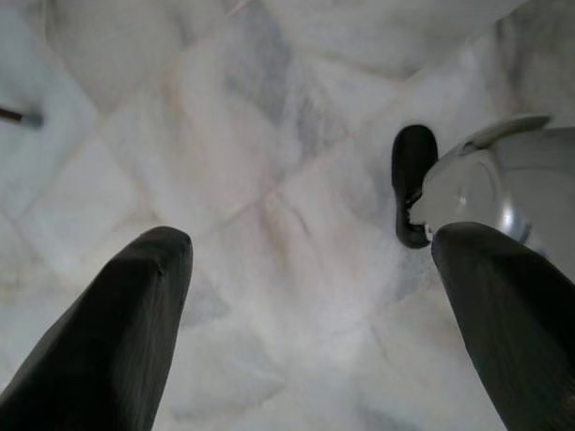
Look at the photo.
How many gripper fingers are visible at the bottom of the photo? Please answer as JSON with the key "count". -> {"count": 2}
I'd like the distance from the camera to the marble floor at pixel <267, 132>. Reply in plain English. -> Around 26 inches.
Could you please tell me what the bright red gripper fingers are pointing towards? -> The gripper fingers are black, not red.
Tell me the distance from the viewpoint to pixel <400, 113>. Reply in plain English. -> Depth: 24 inches.
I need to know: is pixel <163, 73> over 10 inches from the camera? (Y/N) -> Y
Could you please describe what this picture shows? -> Two dark gripper fingers reach over a pale, marble-patterned surface, with a shiny silvery object that has a black elongated part on the right and the tip of a thin object at the left edge.
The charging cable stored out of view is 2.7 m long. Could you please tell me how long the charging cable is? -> 2.7 m
